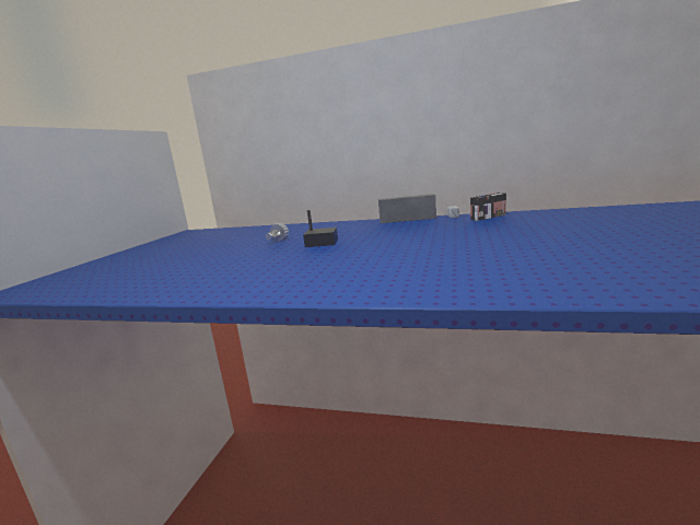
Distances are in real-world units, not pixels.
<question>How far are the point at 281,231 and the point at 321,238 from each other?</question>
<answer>14.9 cm</answer>
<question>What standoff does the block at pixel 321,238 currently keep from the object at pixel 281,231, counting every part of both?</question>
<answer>7.2 cm</answer>
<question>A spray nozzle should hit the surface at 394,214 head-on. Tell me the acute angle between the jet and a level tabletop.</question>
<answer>0 degrees</answer>
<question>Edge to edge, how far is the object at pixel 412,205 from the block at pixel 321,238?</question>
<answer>19.6 cm</answer>
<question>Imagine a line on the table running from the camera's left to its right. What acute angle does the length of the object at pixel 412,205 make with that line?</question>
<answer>3 degrees</answer>
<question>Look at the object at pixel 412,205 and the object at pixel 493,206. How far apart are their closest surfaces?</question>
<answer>10.4 cm</answer>
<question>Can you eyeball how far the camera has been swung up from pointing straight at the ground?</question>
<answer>74 degrees</answer>
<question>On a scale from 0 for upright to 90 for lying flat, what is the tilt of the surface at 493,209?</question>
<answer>0 degrees</answer>
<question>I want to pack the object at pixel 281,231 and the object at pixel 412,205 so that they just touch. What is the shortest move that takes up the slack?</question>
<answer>27.0 cm</answer>
